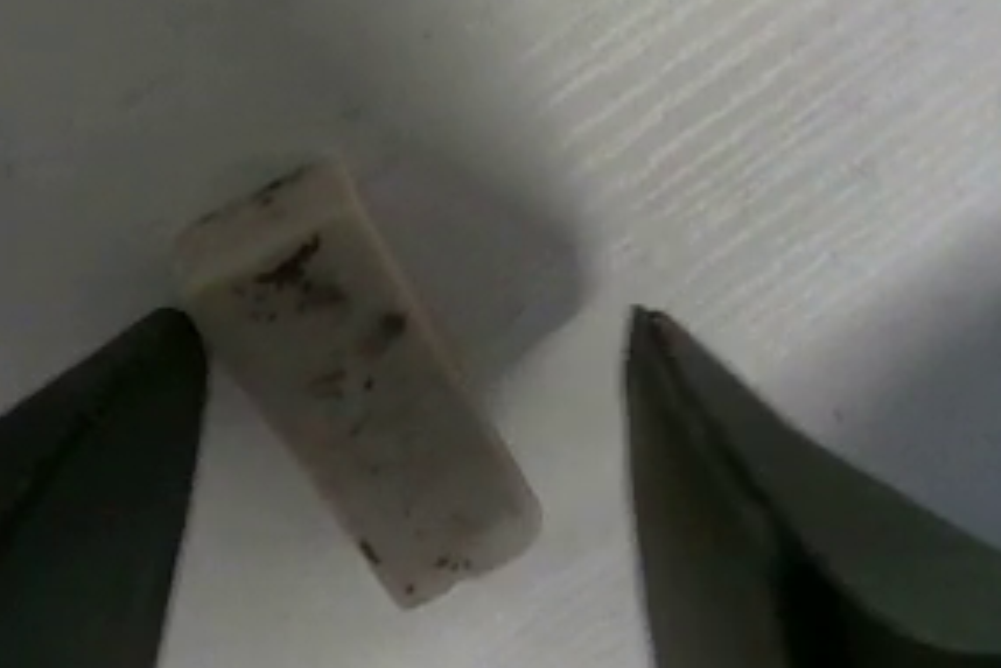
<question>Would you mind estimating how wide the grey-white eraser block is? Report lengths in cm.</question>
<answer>about 2.0 centimeters</answer>
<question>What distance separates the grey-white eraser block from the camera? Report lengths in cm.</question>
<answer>about 13.9 centimeters</answer>
